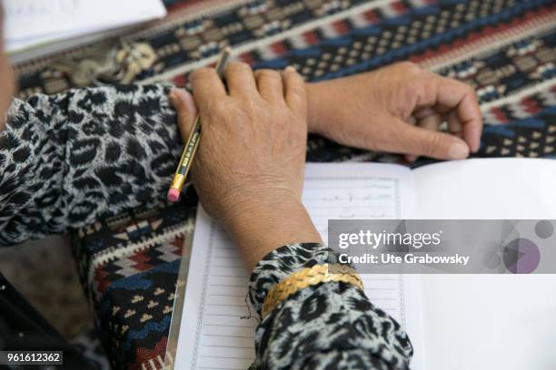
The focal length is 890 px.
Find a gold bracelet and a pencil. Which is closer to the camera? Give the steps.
Gold bracelet: at (307, 281), depth ~ 63.1 cm
Pencil: at (193, 140), depth ~ 73.2 cm
Compare the depths: 63.1 < 73.2
Closer to the camera: gold bracelet
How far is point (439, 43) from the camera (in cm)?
86.4
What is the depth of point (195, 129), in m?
0.736
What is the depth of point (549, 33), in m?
0.864
